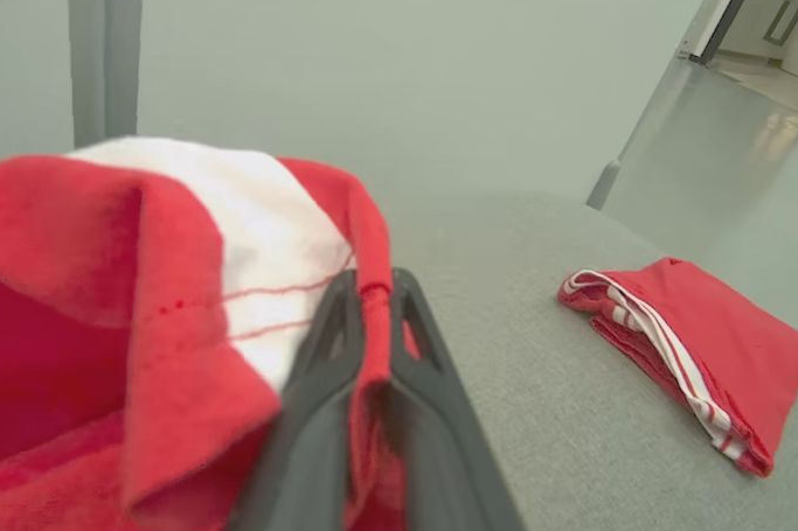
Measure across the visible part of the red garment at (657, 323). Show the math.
Actual size: about 17.2 cm
Opposite edges: (581, 271), (788, 412)
Size in the image = sqrt((788 - 581)^2 + (412 - 271)^2) = 250 px
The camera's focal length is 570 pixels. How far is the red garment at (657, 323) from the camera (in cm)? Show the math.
Depth = focal length * actual size / size in the image = 570 * 17.2 / 250 = 39.2 cm
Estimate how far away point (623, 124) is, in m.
1.14
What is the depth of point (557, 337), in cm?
41.3
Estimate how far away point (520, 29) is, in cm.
87.3
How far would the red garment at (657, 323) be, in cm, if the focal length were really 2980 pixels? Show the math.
Depth = focal length * actual size / size in the image = 2980 * 17.2 / 250 = 205.0 cm
